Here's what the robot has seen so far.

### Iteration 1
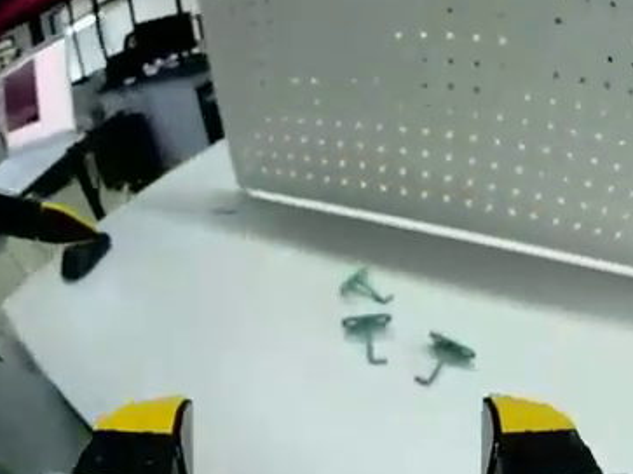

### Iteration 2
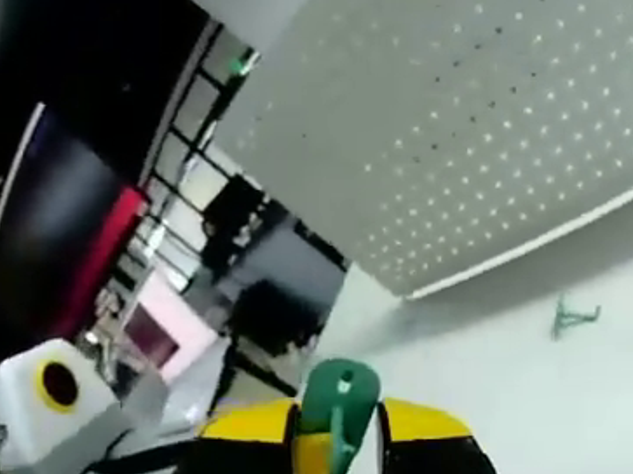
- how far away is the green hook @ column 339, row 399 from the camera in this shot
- 11.6cm
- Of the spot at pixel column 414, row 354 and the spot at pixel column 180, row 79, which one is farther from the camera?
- the spot at pixel column 180, row 79
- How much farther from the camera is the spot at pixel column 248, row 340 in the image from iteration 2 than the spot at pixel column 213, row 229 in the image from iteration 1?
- 272.1cm
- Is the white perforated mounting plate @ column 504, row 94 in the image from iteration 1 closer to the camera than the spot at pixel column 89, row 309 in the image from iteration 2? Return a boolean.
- true
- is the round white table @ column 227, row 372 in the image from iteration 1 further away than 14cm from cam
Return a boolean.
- true
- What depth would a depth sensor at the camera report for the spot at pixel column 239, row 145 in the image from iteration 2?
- 45.9cm
